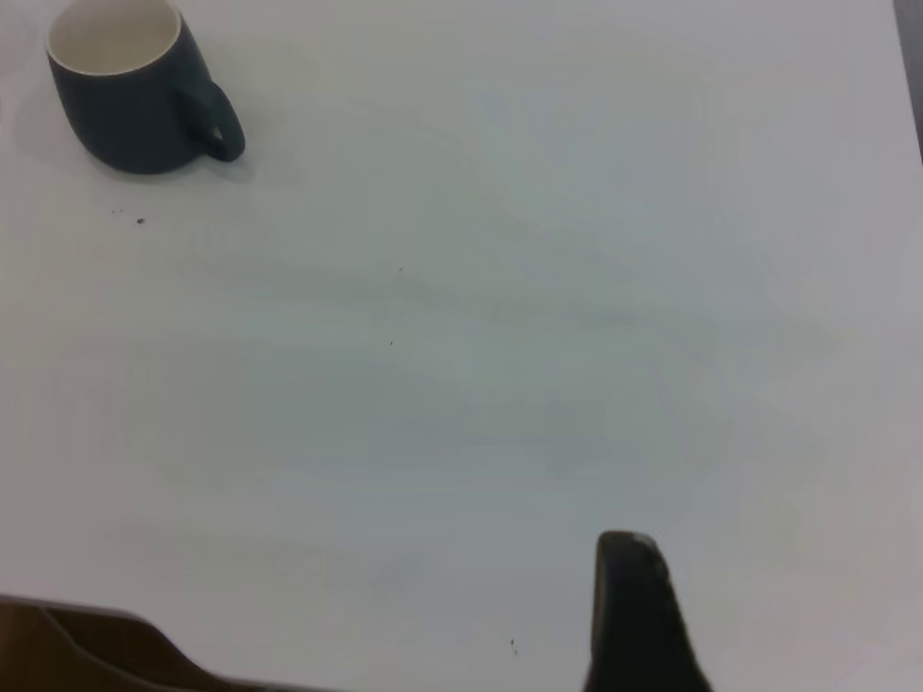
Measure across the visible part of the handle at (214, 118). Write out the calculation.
True size ≈ 3.0 cm
Edges: (190, 131), (233, 109)
Apparent size = √((233 − 190)² + (131 − 109)²) = 48 px
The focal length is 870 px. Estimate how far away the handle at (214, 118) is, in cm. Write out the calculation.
Distance = focal length × true size / apparent size = 870 × 3.0 / 48 = 54.4 cm
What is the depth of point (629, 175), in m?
0.592
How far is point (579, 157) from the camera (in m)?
0.599
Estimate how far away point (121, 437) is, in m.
0.495
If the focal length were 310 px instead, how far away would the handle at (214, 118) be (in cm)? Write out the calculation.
Distance = focal length × true size / apparent size = 310 × 3.0 / 48 = 19.4 cm
